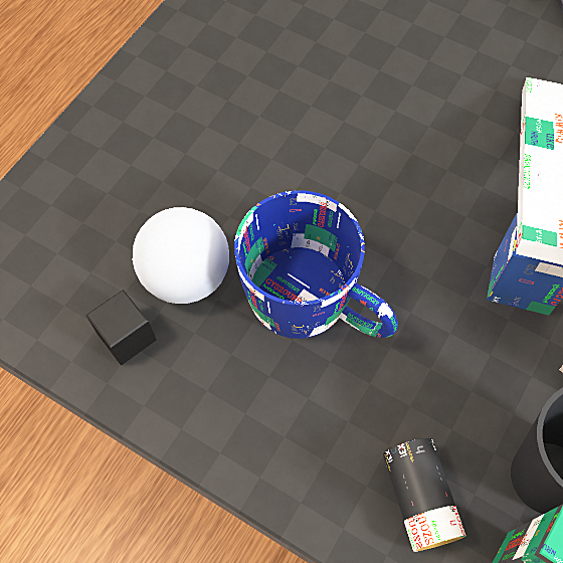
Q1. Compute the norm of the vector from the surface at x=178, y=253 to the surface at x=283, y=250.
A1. 9.3cm

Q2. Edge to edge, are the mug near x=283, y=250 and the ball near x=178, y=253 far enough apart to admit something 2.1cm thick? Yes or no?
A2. no

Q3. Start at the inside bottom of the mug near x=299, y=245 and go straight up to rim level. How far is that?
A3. 6.5cm

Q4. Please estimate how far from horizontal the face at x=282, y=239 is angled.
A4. 83°

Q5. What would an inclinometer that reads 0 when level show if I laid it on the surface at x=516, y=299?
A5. 90°

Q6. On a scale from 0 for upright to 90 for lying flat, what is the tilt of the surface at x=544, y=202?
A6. 67°

